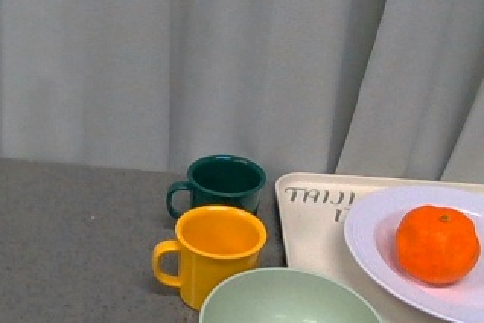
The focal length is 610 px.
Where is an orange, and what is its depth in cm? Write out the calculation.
Pixel: (437, 241)
Opposite edges: (438, 206), (438, 285)
Apparent size = 285 - 206 = 79 px
True size ~ 7.3 cm
Depth = focal length * true size / apparent size = 610 * 7.3 / 79 = 56.4 cm
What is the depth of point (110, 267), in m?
0.576
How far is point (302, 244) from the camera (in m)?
0.619
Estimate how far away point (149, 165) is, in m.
0.727
